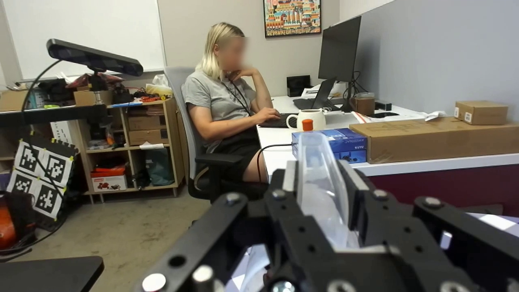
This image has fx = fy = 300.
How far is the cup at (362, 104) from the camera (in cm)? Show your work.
True span ≈ 11.2 cm
Edge pixels: (350, 104), (374, 104)
Span in the image = 374 - 350 = 24 px
Distance from the camera = focal length · true span / span in the image = 300 · 11.2 / 24 = 140.0 cm
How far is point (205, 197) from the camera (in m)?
1.476
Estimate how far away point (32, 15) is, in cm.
258.2
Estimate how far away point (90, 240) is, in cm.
182.4
